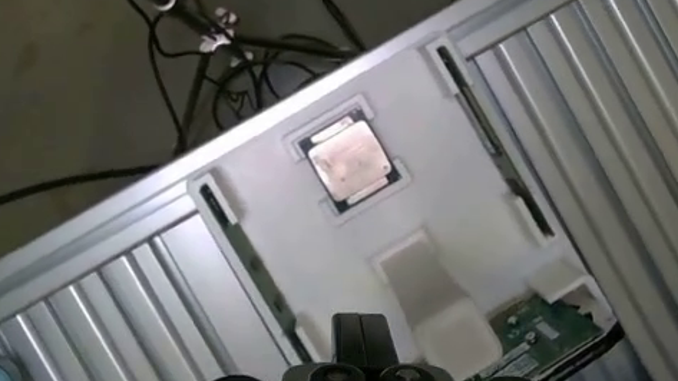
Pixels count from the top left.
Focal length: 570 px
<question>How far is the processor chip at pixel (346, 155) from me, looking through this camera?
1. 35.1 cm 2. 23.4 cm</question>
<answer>1. 35.1 cm</answer>
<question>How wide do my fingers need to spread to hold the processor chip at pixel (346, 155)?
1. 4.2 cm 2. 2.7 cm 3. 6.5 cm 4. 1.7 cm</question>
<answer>1. 4.2 cm</answer>
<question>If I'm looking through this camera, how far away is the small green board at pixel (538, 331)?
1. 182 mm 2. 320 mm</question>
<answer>2. 320 mm</answer>
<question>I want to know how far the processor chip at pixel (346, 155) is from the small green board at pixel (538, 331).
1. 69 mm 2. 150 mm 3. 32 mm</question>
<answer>2. 150 mm</answer>
